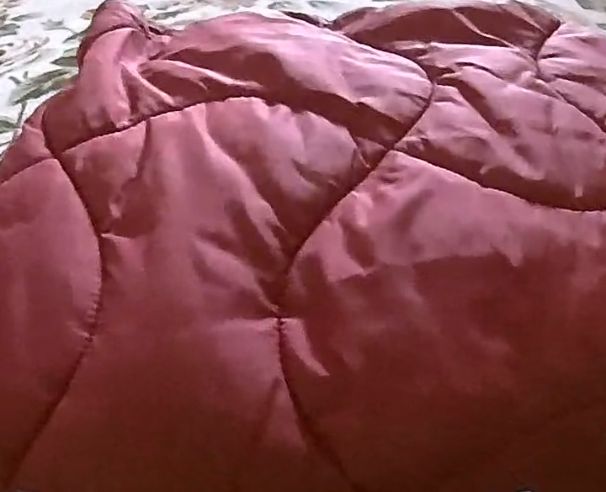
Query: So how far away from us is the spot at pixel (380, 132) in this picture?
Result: 21.0 cm
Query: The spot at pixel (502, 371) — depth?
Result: 14.6 cm
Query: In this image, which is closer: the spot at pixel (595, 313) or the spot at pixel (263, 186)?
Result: The spot at pixel (595, 313)
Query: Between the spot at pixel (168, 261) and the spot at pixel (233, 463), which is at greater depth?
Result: The spot at pixel (168, 261)
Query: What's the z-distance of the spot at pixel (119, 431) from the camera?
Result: 14.2 cm
